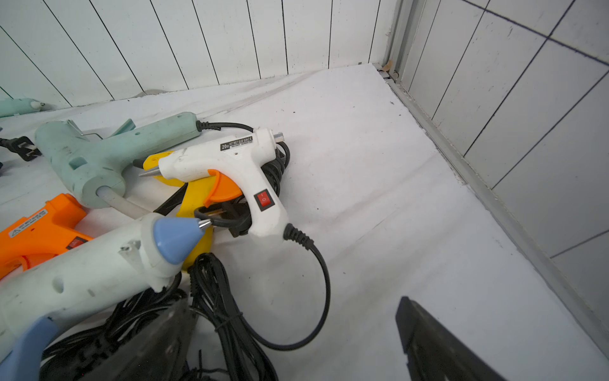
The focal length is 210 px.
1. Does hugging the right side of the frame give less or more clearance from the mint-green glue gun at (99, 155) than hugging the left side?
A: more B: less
A
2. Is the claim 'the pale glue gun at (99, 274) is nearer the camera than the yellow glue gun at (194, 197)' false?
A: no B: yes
A
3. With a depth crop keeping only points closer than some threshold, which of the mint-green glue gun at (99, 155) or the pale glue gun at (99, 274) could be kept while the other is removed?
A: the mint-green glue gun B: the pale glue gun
B
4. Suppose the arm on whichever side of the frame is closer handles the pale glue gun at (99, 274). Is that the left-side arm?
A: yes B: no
A
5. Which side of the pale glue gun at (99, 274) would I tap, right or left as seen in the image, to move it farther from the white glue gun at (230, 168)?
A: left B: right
B
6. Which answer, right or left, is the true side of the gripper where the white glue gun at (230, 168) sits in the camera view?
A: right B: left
B
